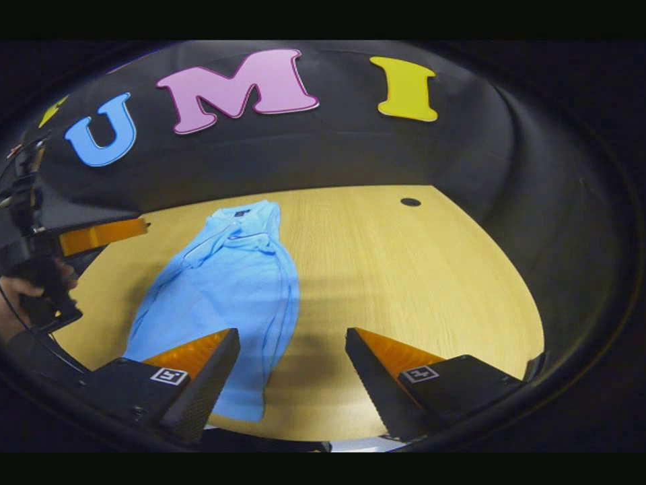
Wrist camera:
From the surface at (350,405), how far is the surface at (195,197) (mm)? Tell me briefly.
Straight line: 786mm.
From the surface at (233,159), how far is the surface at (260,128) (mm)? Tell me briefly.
Straight line: 145mm.
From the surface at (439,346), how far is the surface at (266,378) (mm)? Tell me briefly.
Straight line: 233mm.
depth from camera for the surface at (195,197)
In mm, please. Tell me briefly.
611mm.
